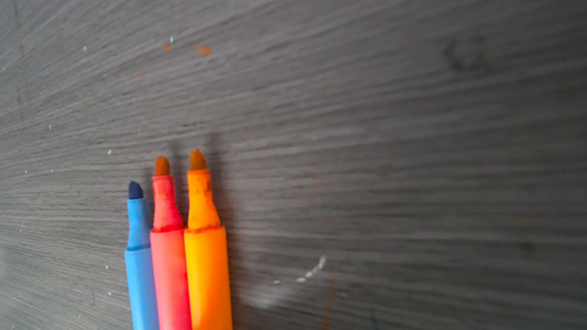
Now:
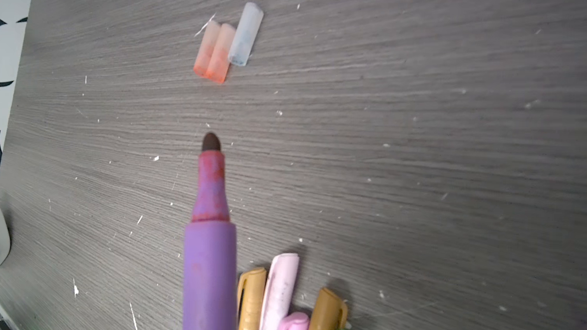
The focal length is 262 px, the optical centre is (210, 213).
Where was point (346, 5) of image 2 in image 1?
[16, 254]
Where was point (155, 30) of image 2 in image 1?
out of view
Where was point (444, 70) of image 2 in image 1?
[62, 325]
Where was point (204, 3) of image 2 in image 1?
out of view
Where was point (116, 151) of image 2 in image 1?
out of view
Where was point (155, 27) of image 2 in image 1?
out of view
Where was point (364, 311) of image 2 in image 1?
out of view
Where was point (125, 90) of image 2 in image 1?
out of view
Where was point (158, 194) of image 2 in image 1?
out of view
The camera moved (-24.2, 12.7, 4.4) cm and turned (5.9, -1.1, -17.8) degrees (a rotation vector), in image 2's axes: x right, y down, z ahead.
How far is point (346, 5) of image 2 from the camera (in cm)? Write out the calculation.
Same point in image 1: (16, 254)
Lens distortion: small, but non-square pixels can throw off triangulation
Depth by eye ≈ 16.6 cm
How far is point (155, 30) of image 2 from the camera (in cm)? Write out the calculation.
Same point in image 1: out of view, so can't triangulate
Depth by eye ≈ 27.0 cm
